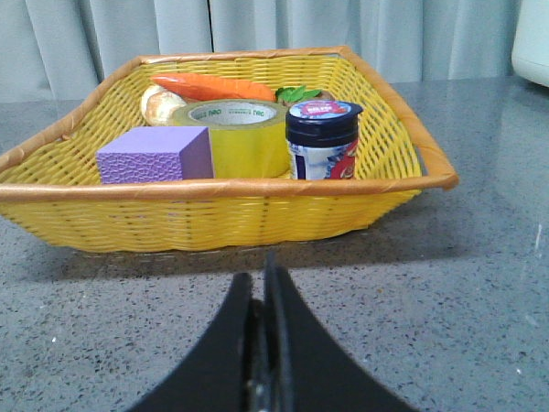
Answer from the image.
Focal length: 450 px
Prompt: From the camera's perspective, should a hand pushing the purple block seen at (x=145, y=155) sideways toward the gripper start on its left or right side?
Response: Left.

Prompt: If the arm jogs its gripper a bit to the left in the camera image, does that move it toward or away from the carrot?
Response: Toward.

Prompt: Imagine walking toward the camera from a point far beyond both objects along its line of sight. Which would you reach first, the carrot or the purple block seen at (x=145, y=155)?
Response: The carrot.

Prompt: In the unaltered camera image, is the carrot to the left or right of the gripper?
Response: Left.

